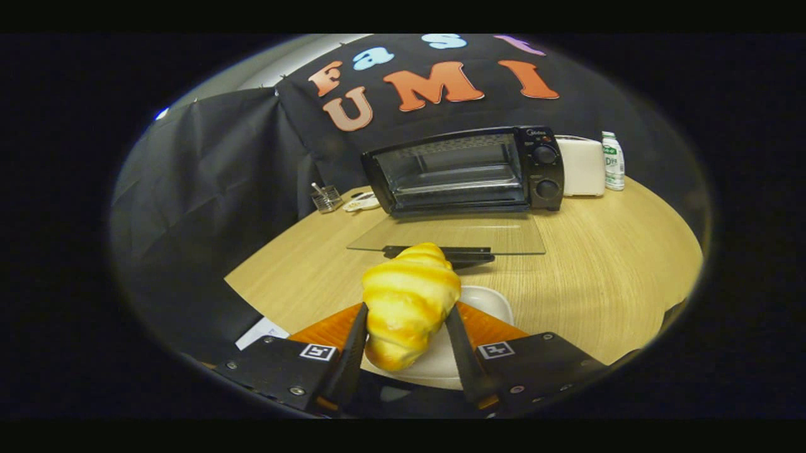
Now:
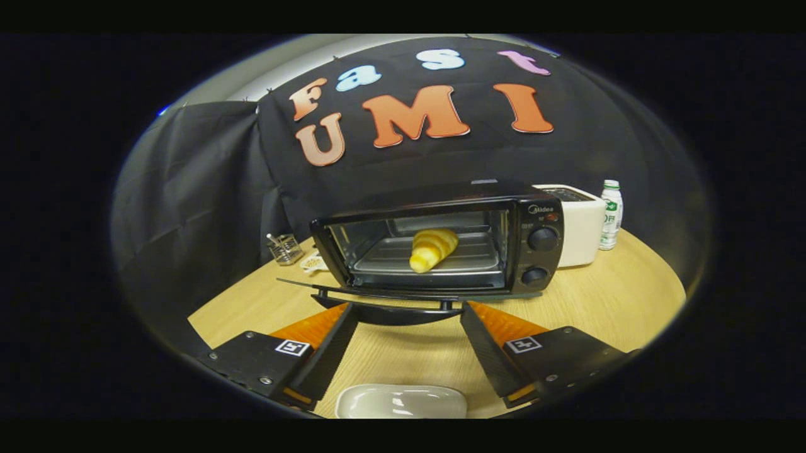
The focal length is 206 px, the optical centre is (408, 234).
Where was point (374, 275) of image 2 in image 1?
[414, 195]
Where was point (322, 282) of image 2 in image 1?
[363, 221]
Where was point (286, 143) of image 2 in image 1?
[314, 116]
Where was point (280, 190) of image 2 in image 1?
[313, 156]
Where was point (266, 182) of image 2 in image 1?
[299, 150]
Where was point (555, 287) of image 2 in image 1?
[570, 208]
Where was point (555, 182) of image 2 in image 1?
[564, 133]
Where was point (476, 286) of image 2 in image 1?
[500, 200]
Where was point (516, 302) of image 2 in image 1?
[537, 218]
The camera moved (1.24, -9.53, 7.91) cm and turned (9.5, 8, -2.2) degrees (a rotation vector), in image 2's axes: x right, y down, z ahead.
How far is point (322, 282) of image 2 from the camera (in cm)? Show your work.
Match in image 1: (363, 221)
Lens distortion: too large to triangulate
Depth by eye: about 44.5 cm
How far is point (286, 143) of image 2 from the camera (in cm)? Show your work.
Match in image 1: (314, 116)
Lens distortion: too large to triangulate
Depth by eye: about 86.1 cm
